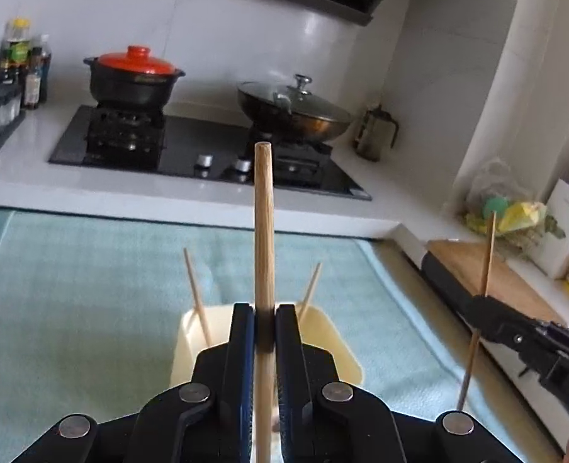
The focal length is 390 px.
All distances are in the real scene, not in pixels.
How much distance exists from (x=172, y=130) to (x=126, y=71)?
0.261 m

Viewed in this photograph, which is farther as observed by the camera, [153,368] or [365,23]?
[365,23]

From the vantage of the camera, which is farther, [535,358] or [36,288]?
[36,288]

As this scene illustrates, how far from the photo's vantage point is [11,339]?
0.379 metres

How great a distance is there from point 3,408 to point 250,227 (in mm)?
549

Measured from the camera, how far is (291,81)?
1.223 metres

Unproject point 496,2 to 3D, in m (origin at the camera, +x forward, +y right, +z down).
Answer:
(0.830, 0.605, -0.626)

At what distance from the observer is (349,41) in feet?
3.953

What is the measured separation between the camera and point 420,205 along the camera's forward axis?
103.8cm

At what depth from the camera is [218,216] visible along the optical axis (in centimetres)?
72.5

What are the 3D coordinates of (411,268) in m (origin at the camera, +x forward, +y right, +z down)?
(0.839, 0.285, 0.084)

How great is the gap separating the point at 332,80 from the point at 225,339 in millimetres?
1104

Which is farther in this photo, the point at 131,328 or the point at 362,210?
the point at 362,210

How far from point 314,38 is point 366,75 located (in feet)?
0.801

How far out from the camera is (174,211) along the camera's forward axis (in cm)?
68.9

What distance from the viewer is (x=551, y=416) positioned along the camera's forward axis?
1.538ft

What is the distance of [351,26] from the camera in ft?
3.858

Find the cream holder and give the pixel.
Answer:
(343, 354)
